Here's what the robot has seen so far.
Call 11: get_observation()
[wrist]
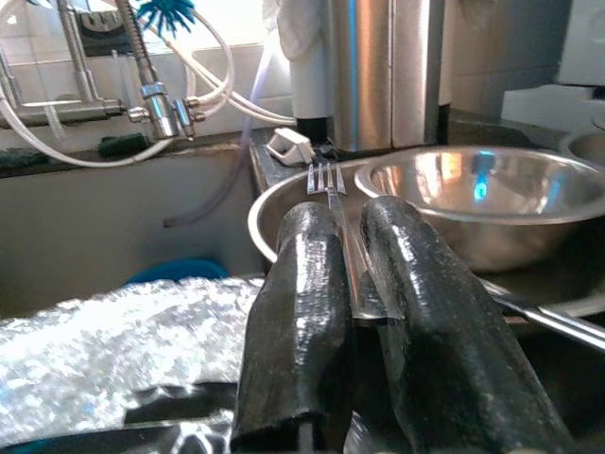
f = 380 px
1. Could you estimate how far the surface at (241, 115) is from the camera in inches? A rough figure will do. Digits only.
22
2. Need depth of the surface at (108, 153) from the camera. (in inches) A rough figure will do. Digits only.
20
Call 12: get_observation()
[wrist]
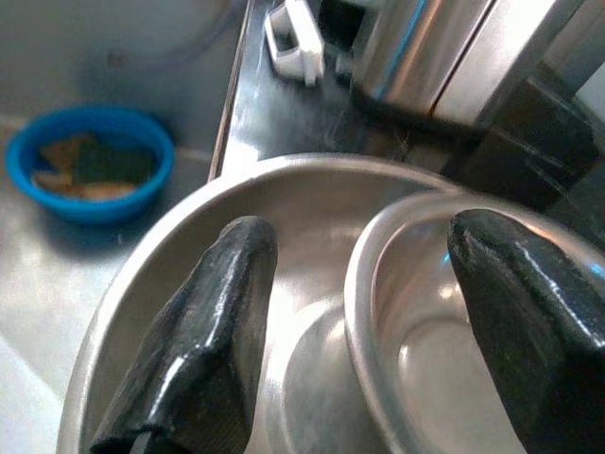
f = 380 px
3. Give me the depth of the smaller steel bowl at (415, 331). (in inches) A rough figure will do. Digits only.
6
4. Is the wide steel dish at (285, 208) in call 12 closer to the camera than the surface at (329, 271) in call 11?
No
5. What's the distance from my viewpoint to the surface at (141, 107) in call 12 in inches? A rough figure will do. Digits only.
18
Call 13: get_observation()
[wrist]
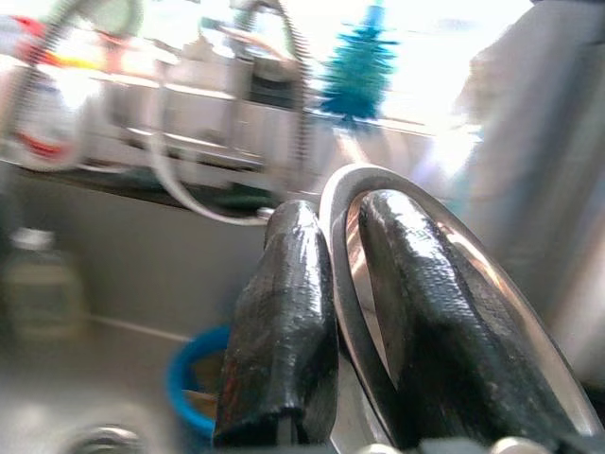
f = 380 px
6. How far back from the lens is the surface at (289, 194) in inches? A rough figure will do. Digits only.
19
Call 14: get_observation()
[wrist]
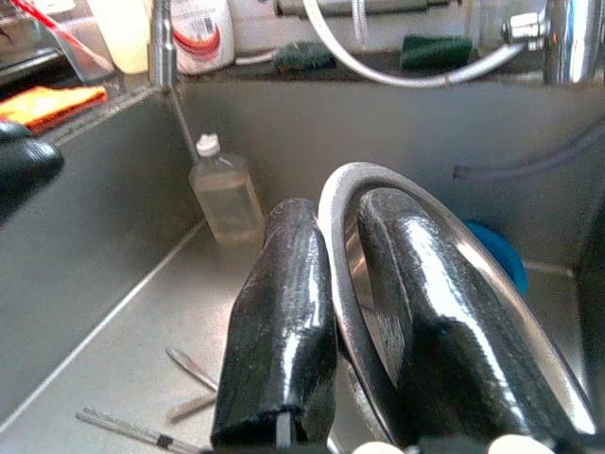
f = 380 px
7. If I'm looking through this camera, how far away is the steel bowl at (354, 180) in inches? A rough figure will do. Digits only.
5
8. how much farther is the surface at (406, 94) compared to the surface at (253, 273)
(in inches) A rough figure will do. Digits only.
12
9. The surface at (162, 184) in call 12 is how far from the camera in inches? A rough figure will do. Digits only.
17
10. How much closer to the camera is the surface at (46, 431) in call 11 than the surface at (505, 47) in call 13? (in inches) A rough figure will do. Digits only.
8
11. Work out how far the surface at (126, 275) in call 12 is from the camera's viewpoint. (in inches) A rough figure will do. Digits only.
4
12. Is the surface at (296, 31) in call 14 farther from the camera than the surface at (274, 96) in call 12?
Yes
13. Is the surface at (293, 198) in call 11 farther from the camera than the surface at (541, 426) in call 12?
Yes
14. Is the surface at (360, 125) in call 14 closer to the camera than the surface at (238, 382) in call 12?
No
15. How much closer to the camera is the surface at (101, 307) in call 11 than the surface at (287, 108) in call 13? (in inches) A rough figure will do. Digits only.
13
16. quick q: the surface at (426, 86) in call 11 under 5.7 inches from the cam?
No
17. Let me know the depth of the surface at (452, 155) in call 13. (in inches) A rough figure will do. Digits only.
17
